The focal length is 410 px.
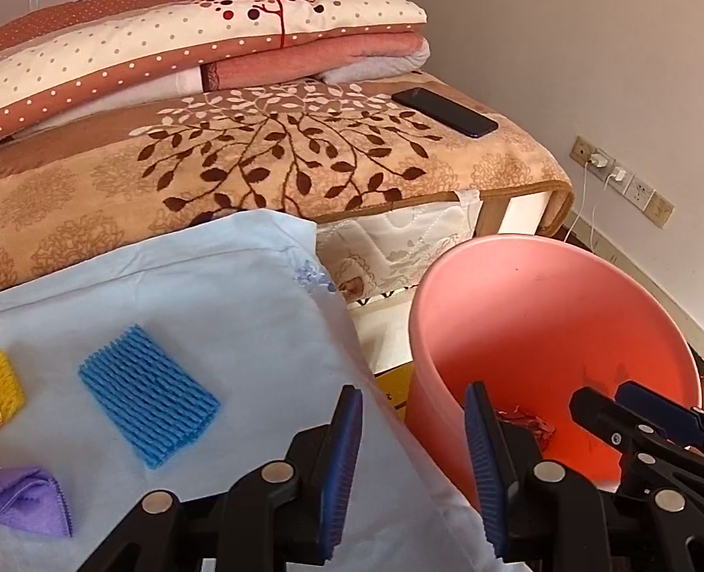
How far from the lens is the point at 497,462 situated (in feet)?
0.259

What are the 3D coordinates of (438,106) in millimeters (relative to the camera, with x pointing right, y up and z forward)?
(118, 261, 544)

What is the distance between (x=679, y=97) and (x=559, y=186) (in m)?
0.838

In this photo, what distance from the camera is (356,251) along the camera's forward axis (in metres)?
0.489

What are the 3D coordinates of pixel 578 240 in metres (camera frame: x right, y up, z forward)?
(0.783, 0.162, 1.267)

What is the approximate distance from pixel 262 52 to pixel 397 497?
568 mm

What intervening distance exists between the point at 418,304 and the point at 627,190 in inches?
47.52

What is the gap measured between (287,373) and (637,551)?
0.709ft

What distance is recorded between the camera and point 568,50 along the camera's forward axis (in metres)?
1.110

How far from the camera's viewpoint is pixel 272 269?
30.2 centimetres

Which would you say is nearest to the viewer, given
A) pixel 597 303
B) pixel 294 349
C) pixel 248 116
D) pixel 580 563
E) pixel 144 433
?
pixel 580 563

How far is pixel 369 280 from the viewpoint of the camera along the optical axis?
53.0 cm

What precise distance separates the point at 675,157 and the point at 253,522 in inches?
52.94

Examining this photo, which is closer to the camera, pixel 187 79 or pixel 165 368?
pixel 165 368

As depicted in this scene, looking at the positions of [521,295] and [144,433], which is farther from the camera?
[521,295]

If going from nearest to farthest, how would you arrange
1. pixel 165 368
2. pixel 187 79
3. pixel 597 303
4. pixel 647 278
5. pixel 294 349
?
1. pixel 165 368
2. pixel 294 349
3. pixel 597 303
4. pixel 187 79
5. pixel 647 278

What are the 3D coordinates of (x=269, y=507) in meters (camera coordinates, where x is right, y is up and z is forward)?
(-0.017, -0.042, 0.069)

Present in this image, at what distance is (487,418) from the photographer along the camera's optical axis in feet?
0.312

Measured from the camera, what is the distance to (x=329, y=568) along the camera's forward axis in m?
0.163

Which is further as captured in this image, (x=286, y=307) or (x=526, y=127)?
(x=526, y=127)

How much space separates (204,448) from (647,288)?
134.6cm

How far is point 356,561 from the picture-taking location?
0.166 meters

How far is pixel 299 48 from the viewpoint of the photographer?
0.527m
